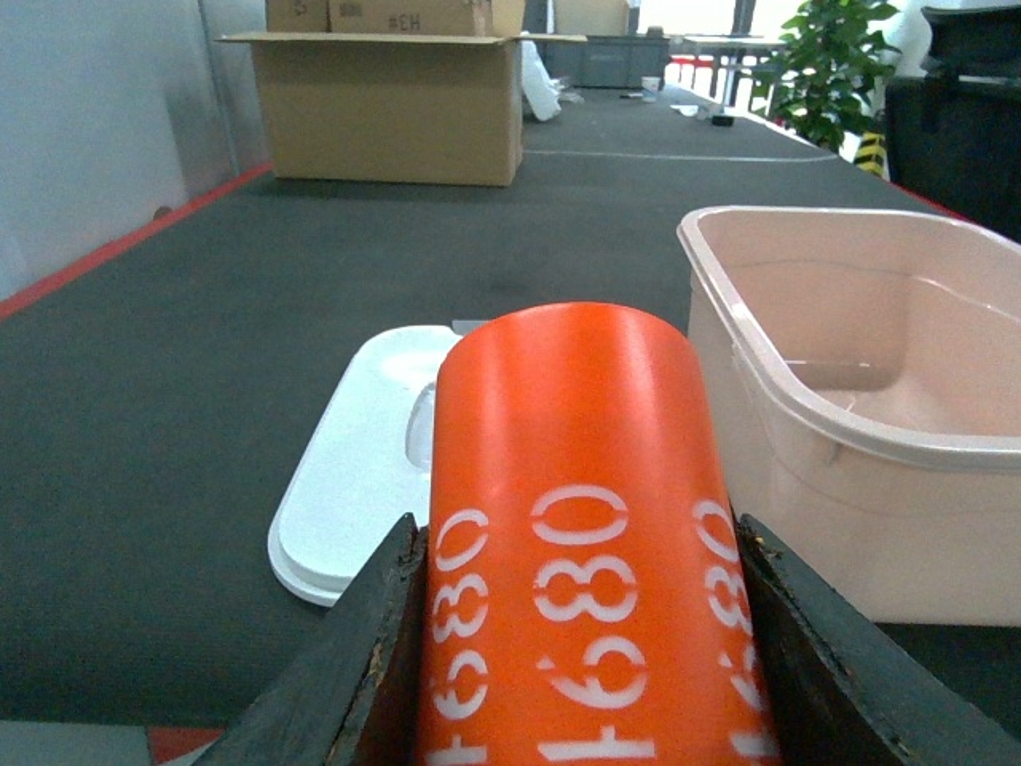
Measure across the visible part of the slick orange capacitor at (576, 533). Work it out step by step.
Actual size ~ 4.0 cm
Edges: (429, 533), (734, 533)
Size in the image = 734 - 429 = 305 px
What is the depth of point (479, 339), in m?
0.101
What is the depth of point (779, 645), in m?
0.077
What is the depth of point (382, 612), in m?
0.072
